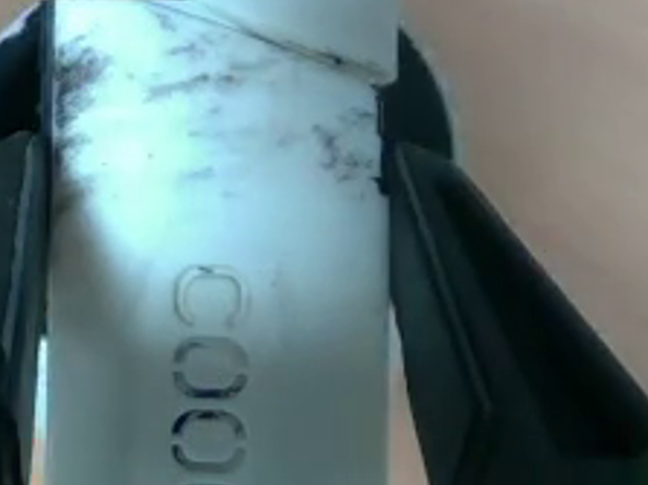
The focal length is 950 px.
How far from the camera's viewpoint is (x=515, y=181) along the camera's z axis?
498 millimetres

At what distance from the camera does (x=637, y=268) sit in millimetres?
481

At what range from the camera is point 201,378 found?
0.368 ft

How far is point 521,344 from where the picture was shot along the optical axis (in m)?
0.097

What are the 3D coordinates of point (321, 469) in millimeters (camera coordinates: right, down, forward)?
(-1, 27, 116)

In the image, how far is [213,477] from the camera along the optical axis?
0.113 meters

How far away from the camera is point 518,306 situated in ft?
0.326

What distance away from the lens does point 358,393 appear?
0.117 metres

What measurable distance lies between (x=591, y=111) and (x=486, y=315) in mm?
447

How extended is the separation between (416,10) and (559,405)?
1.570 feet

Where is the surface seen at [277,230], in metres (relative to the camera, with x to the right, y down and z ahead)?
(-0.006, -0.001, 0.114)

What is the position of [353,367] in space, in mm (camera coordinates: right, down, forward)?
(3, 15, 117)

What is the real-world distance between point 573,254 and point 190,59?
390 mm

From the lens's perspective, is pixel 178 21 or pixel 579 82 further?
pixel 579 82

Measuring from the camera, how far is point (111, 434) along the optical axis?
111 mm

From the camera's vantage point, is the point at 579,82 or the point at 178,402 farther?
the point at 579,82

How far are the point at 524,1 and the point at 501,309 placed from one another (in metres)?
0.484

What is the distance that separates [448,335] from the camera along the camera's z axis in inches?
3.84
